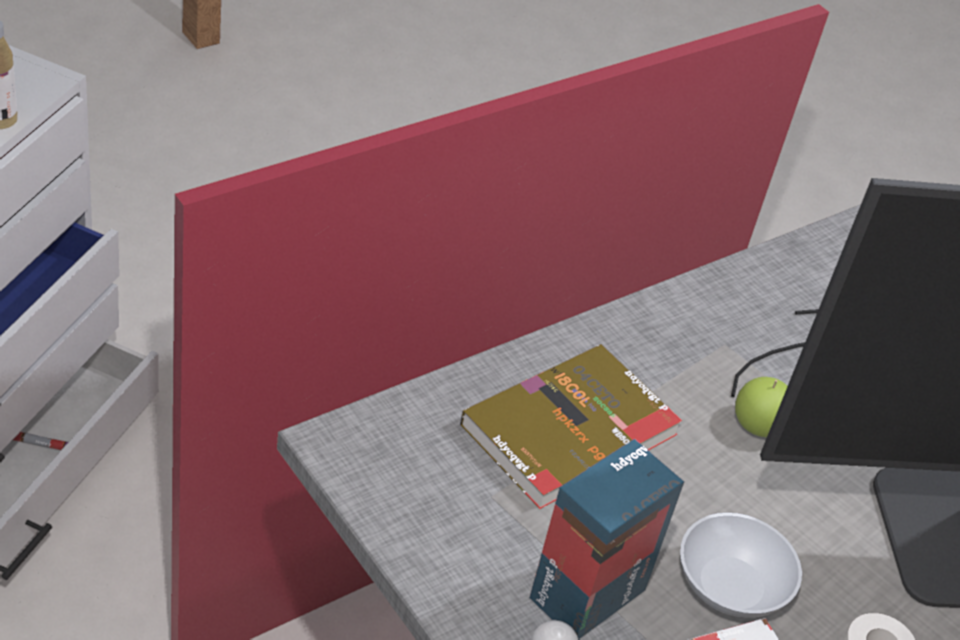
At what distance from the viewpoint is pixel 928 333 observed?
4.376 feet

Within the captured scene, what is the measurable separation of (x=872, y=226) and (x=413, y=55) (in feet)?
6.763

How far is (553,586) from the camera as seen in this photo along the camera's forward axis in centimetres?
138.3

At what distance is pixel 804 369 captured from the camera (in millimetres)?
1358

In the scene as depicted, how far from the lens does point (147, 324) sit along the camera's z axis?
253.9cm

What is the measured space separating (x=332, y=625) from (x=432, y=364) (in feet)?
1.490

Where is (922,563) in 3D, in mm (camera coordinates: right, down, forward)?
(430, 236, 1507)

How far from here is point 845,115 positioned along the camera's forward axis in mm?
3266

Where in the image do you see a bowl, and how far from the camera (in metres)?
[740, 565], 1.481 metres

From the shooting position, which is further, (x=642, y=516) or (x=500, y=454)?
(x=500, y=454)

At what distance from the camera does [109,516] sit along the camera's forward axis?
2.251 metres

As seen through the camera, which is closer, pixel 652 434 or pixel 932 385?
pixel 932 385

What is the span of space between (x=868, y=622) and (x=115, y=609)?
44.09 inches

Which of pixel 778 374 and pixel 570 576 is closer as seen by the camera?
pixel 570 576

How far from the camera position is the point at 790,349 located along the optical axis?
1717mm

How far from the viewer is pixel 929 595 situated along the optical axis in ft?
4.854

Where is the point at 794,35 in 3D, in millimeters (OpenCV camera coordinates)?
(395, -357, 1947)

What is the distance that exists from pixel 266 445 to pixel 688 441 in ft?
1.776
